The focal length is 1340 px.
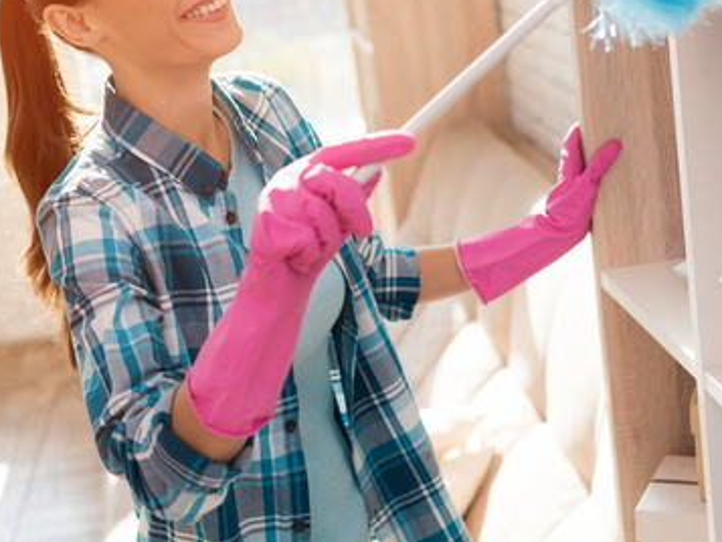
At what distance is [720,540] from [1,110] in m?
5.17

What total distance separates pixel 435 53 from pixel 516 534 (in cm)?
236

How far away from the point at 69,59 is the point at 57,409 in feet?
4.66

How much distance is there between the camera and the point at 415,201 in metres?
4.37

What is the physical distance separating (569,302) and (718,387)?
1.31 m

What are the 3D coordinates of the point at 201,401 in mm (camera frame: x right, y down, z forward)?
(-158, 128, 1309)

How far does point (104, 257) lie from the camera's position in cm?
147

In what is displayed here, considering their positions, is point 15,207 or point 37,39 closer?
point 37,39

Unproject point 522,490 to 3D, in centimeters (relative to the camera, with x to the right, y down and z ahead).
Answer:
(29, 40, 248)

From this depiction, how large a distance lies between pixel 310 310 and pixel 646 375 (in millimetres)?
446

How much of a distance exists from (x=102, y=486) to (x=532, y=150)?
1765mm

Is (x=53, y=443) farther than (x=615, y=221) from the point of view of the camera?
Yes

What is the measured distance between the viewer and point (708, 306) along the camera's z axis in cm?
137

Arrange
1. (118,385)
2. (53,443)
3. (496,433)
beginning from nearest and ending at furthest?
(118,385), (496,433), (53,443)

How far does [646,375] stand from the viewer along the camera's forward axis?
175cm

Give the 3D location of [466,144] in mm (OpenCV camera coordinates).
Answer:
(323, -397, 4249)

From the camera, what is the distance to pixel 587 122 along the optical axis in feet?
5.56

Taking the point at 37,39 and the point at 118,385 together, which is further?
the point at 37,39

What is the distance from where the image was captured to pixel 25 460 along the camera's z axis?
4678 millimetres

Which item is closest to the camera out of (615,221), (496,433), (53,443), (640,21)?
(640,21)

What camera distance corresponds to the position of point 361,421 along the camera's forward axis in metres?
1.76

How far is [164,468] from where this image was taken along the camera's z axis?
135 centimetres

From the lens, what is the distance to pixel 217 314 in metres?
1.56
